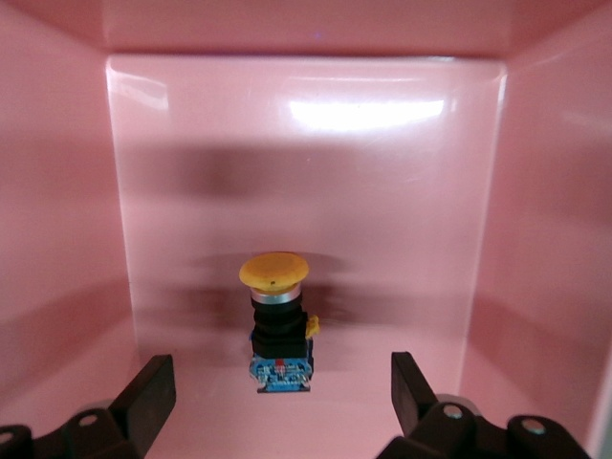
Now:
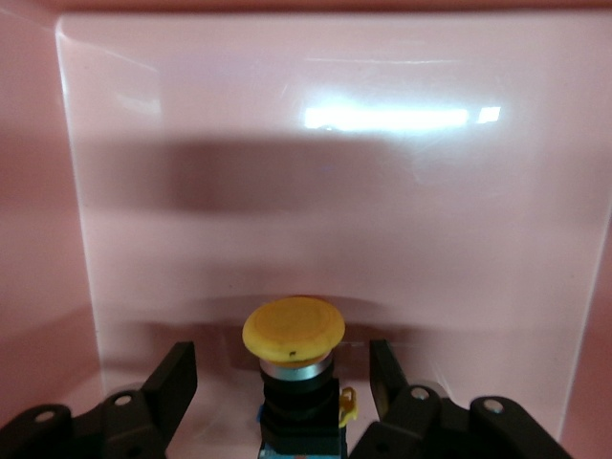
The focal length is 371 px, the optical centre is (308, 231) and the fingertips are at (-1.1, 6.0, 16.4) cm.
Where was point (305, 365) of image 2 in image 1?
[281, 293]
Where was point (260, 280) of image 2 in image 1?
[251, 242]
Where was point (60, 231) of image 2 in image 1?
[107, 210]
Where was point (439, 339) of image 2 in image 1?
[376, 284]
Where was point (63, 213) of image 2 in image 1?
[107, 198]
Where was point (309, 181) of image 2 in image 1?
[285, 171]
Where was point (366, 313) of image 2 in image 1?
[325, 263]
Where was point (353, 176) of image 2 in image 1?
[315, 167]
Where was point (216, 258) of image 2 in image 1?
[220, 227]
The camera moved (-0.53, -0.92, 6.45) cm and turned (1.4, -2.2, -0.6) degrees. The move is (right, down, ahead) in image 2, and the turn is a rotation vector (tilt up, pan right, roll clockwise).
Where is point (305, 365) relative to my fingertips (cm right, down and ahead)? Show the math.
Same point in image 1: (281, 293)
Lens distortion: small
Without the rotation = (281, 293) rotated by (-1.4, 2.2, 0.6) degrees = (295, 302)
Shift in y = 302 - 365 = -63 px
Pixels from centre = 302 - 231 = 71 px
Depth = (focal length * move down - pixels from centre * move ahead) / shift = (371 * (-0.92) - 71 * 6.45) / (-63) = (-341.32 - 457.95) / (-63) = -799.27 / (-63) = 12.7 cm
Right of the camera = (x - centre x) * depth / focal length = (305 - 308) * 12.7 / 371 = -0.1 cm
Down from the camera = (y - centre y) * depth / focal length = (365 - 231) * 12.7 / 371 = 4.6 cm
Offset = (right, down, depth) - fingertips = (-0.1, 4.6, 12.7) - (-1.1, 6.0, 16.4) = (1.0, -1.4, -3.7) cm
Between the fingers? maybe
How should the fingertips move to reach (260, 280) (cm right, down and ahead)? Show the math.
Same point in image 1: (251, 242)
Lens distortion: small
Without the rotation = (251, 242) rotated by (-1.4, 2.2, 0.6) degrees = (265, 250)
Shift in y = 250 - 280 = -30 px
Pixels from centre = 250 - 231 = 19 px
Depth = (focal length * move down - pixels from centre * move ahead) / shift = (371 * (-0.92) - 19 * 6.45) / (-30) = (-341.32 - 122.55) / (-30) = -463.87 / (-30) = 15.5 cm
Right of the camera = (x - centre x) * depth / focal length = (260 - 308) * 15.5 / 371 = -2.0 cm
Down from the camera = (y - centre y) * depth / focal length = (280 - 231) * 15.5 / 371 = 2.0 cm
Offset = (right, down, depth) - fingertips = (-2.0, 2.0, 15.5) - (-1.1, 6.0, 16.4) = (-0.9, -4.0, -0.9) cm
Between the fingers? no
